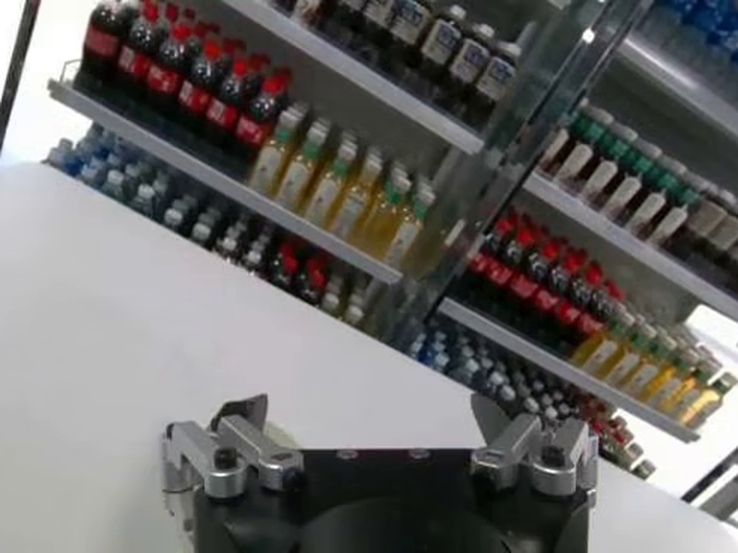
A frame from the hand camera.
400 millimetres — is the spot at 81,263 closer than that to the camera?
nope
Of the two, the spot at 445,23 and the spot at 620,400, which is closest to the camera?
the spot at 445,23
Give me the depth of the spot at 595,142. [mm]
1189 millimetres
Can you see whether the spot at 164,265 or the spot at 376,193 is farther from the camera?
the spot at 376,193
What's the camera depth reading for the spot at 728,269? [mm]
1309 millimetres
